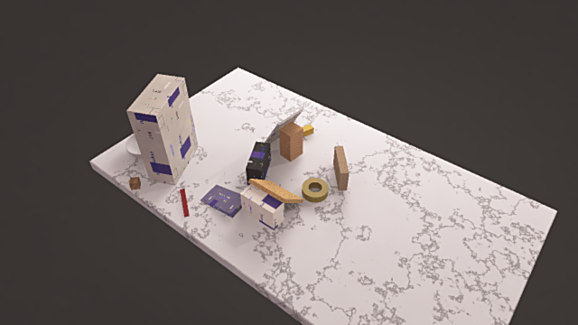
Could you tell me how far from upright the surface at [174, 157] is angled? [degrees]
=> 0 degrees
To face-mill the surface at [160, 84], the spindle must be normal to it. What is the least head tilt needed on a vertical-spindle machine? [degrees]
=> 0 degrees
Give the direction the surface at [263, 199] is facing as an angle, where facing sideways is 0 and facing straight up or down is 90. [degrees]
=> 89 degrees
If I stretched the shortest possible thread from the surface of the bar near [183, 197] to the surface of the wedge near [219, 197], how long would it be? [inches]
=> 1 inch
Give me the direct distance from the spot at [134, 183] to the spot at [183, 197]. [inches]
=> 5 inches
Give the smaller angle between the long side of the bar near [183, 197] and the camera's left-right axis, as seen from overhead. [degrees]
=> 73 degrees
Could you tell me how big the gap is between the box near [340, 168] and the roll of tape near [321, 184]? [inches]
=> 1 inch
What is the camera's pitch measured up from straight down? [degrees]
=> 46 degrees
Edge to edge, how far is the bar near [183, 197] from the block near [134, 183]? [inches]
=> 4 inches
